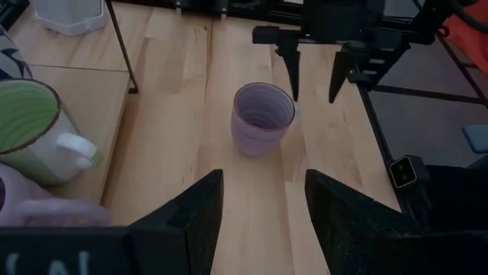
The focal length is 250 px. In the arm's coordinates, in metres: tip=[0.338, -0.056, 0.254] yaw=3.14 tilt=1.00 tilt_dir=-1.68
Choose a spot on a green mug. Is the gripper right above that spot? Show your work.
Green mug: pixel (44, 149)
Spot straight below the gripper: below the picture
Offset right in the picture ≈ -0.182 m
Offset up in the picture ≈ 0.081 m
Picture right, in the arm's axes = (cos(yaw), sin(yaw)) = (cos(3.14), sin(3.14)) = (-1.000, 0.002)
Picture up, in the arm's axes = (-sin(yaw), cos(yaw)) = (-0.002, -1.000)
Move = offset right × picture right + offset up × picture up = -0.182 × (-1.000, 0.002) + 0.081 × (-0.002, -1.000) = (0.182, -0.081) m
Goal = tip + move = (0.338, -0.056) + (0.182, -0.081) = (0.520, -0.137) m
Distance to move = √(0.182² + (-0.081)²) = 0.199 m
Lined up (within 0.02 m)? 0.199 ≥ 0.02, so no
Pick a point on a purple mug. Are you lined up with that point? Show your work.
Purple mug: pixel (263, 111)
Spot straight below the gripper: below the picture
Offset right in the picture ≈ 0.048 m
Offset up in the picture ≈ 0.225 m
Picture right, in the arm's axes = (cos(yaw), sin(yaw)) = (cos(3.14), sin(3.14)) = (-1.000, 0.002)
Picture up, in the arm's axes = (-sin(yaw), cos(yaw)) = (-0.002, -1.000)
Move = offset right × picture right + offset up × picture up = 0.048 × (-1.000, 0.002) + 0.225 × (-0.002, -1.000) = (-0.048, -0.225) m
Goal = tip + move = (0.338, -0.056) + (-0.048, -0.225) = (0.290, -0.281) m
Distance to move = √((-0.048)² + (-0.225)²) = 0.230 m
Lined up (within 0.02 m)? 0.230 ≥ 0.02, so no
